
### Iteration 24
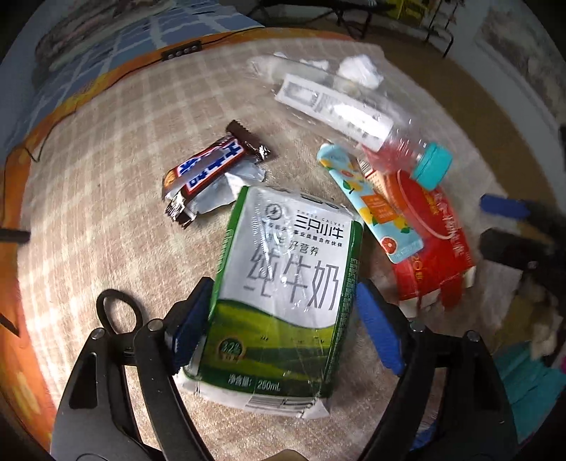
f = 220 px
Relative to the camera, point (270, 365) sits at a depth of 3.3 inches.
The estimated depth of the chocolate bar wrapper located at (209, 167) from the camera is 5.2 inches.

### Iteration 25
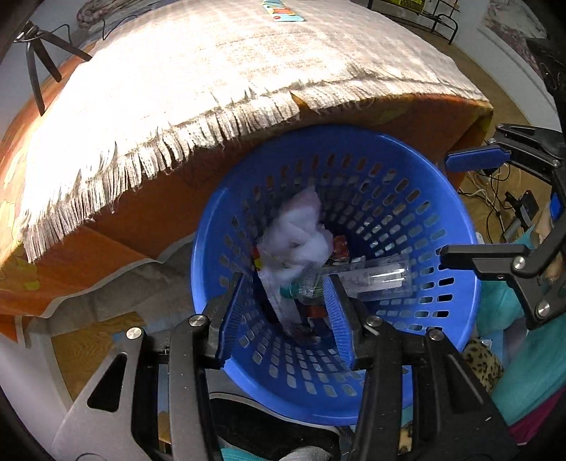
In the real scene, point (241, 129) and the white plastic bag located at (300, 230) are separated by 6.6 inches, point to point.
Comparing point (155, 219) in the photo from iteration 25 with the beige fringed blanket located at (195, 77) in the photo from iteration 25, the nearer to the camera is the beige fringed blanket located at (195, 77) in the photo from iteration 25.
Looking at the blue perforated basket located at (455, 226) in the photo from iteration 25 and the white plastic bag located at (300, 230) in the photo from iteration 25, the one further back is the white plastic bag.
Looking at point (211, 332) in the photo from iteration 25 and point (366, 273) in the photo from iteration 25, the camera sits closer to point (211, 332) in the photo from iteration 25.
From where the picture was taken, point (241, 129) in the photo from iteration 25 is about 4.6 inches away.
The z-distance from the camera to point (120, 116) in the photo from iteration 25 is 4.5 inches.
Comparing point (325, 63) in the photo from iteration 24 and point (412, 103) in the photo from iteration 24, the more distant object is point (412, 103) in the photo from iteration 24.
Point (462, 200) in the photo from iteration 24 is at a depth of 6.6 inches.
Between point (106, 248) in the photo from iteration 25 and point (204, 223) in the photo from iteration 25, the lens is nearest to point (204, 223) in the photo from iteration 25.
